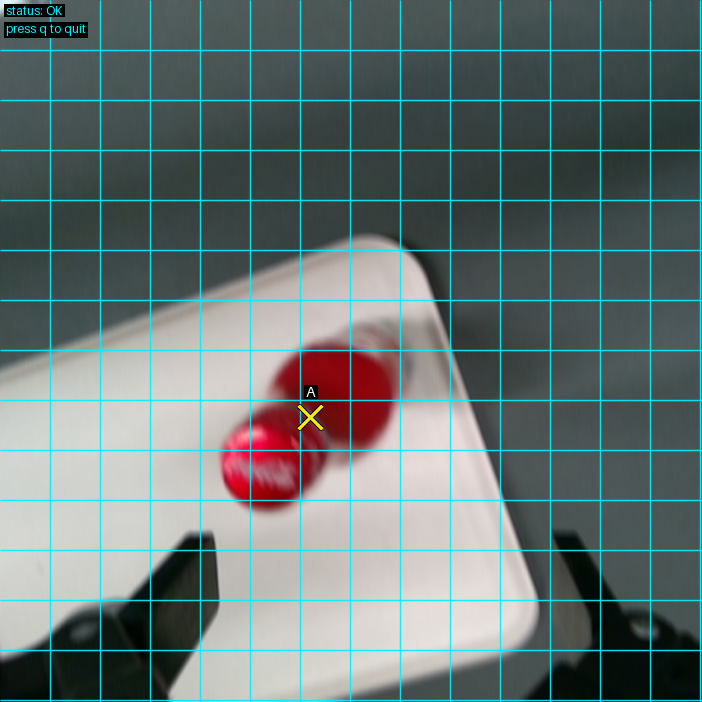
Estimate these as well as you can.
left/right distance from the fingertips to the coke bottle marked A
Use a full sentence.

Lining my fingers up with the coke bottle marked A takes a sideways move of 2.5 centimetres left.

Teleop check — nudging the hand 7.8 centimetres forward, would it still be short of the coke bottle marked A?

Nope.

